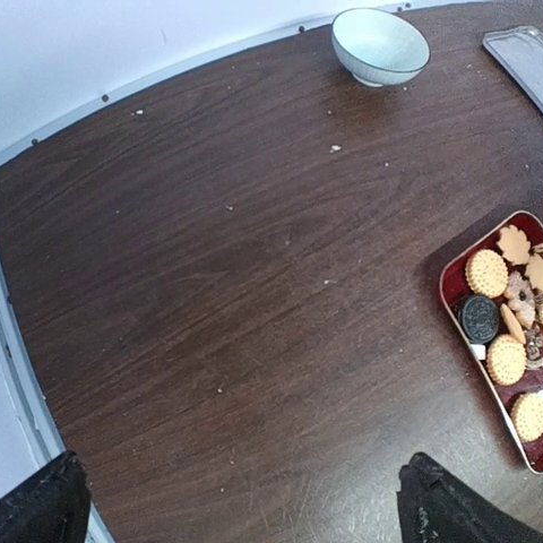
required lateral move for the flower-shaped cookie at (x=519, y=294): right
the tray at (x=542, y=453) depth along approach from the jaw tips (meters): 0.12
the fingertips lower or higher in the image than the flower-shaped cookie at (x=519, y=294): lower
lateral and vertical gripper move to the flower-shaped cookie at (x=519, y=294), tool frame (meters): right by 0.28, down by 0.05
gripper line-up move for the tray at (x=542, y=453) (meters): right by 0.31, down by 0.19
